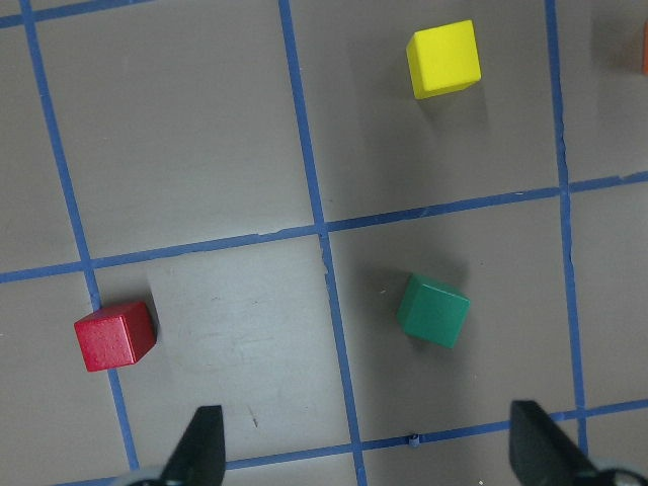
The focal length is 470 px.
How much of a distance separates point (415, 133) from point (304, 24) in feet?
0.478

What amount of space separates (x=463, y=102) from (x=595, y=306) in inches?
9.72

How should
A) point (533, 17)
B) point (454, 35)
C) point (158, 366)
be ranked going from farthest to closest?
point (158, 366), point (533, 17), point (454, 35)

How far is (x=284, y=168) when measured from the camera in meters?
0.459

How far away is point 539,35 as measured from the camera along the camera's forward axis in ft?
1.443

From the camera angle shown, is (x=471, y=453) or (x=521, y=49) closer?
(x=521, y=49)

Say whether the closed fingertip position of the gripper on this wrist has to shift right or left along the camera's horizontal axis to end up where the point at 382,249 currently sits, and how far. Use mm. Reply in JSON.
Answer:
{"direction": "right", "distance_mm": 43}

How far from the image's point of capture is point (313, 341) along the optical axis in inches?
19.07

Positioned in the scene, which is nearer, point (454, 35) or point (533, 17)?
point (454, 35)

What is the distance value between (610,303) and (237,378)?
390mm

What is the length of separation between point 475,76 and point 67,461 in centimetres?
56.4

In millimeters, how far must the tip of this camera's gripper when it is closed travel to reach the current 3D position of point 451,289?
315

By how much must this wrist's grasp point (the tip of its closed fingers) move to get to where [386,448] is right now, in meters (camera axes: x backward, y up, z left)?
(-0.341, -0.159, -0.051)

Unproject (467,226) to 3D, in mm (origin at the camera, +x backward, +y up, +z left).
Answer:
(-466, 19, -140)

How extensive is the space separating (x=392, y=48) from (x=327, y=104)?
0.080 metres

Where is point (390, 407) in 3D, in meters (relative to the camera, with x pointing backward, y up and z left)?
(-0.495, -0.171, -0.067)

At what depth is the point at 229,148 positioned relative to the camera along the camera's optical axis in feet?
1.495

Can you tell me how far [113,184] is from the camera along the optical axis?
46.1 centimetres

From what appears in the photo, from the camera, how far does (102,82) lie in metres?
0.446

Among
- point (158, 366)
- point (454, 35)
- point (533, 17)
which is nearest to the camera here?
point (454, 35)

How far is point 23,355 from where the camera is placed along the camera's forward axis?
1.602 ft

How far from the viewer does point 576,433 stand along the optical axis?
499mm

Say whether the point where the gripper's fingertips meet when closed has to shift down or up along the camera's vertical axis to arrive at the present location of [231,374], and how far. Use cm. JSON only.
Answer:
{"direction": "down", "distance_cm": 7.7}

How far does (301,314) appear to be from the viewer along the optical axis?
480mm

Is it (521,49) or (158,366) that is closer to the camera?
(521,49)

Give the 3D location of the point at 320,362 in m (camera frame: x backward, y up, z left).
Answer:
(-0.488, -0.123, 0.006)

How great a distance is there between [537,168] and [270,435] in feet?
1.266
